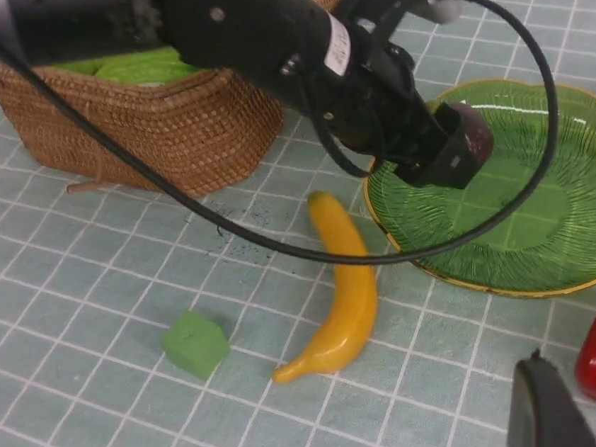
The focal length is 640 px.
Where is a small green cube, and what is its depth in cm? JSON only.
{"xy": [195, 343], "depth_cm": 49.7}
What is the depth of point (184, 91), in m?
0.53
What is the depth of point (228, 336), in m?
0.53
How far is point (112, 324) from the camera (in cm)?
55.5
